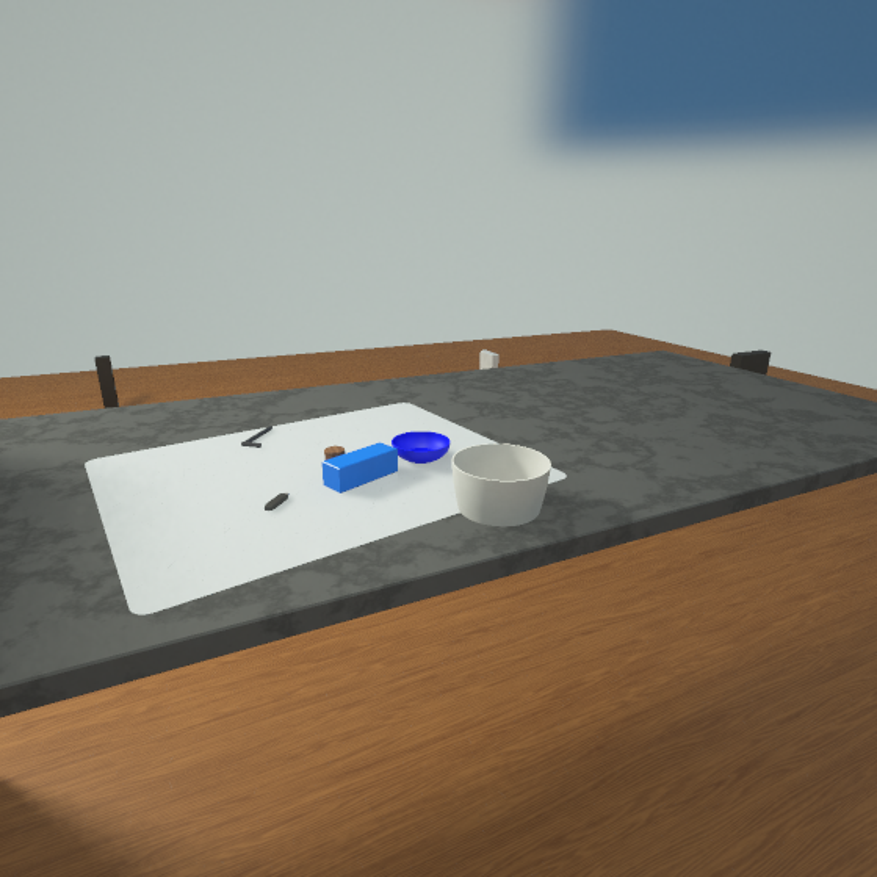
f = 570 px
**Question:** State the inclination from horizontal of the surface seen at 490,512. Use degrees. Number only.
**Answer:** 80

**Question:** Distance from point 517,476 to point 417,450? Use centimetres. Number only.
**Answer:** 18.8

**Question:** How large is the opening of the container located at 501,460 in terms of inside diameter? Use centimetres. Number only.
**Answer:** 11.6

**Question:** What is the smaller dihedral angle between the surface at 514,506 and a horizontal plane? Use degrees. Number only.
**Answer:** 81

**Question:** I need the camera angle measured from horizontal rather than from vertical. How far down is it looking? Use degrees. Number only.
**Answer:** 20

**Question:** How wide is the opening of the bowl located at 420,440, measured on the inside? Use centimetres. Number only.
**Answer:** 8.4

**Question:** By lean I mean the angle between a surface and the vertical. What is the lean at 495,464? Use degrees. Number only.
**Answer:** 8

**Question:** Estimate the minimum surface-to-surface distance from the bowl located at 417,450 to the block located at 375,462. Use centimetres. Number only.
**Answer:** 1.2

